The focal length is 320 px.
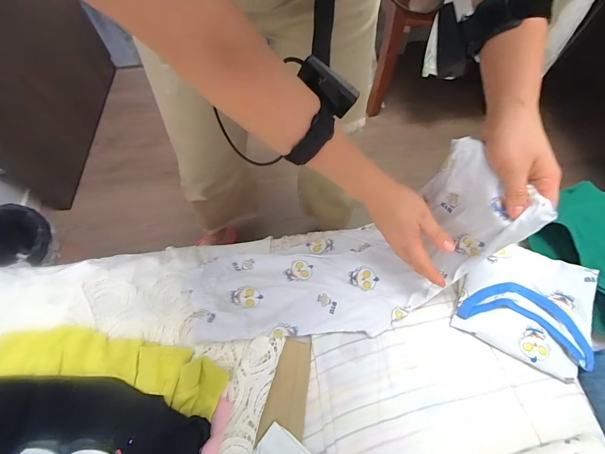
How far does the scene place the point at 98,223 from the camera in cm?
116.4

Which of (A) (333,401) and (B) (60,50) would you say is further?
(B) (60,50)

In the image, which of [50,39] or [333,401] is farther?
[50,39]

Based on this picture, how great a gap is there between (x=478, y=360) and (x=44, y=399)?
0.556 m

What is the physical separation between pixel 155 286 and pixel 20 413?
0.199 m

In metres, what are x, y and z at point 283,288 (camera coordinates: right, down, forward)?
(-0.027, 0.090, 0.464)

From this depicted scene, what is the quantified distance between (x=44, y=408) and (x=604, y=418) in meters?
0.677

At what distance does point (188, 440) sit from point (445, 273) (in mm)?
365

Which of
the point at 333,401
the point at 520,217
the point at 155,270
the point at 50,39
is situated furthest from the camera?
the point at 50,39

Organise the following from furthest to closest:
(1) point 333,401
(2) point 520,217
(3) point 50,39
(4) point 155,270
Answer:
(3) point 50,39
(4) point 155,270
(1) point 333,401
(2) point 520,217

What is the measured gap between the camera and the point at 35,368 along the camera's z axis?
1.337 ft

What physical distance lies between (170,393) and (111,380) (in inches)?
3.34

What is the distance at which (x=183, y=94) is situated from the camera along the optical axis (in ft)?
1.632

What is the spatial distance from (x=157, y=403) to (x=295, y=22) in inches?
20.29

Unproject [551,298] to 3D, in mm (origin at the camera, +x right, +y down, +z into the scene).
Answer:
(348, 99, 436)

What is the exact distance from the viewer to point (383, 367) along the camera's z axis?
42.5 centimetres

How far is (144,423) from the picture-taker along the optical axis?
1.233ft

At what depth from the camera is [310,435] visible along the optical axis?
391 mm

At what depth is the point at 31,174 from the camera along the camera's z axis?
1.119 meters

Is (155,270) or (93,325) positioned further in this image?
(155,270)

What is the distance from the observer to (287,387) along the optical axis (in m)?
0.411

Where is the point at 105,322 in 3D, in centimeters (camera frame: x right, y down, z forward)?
(-27.4, 13.2, 44.6)

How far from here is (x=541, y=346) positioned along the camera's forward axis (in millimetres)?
411
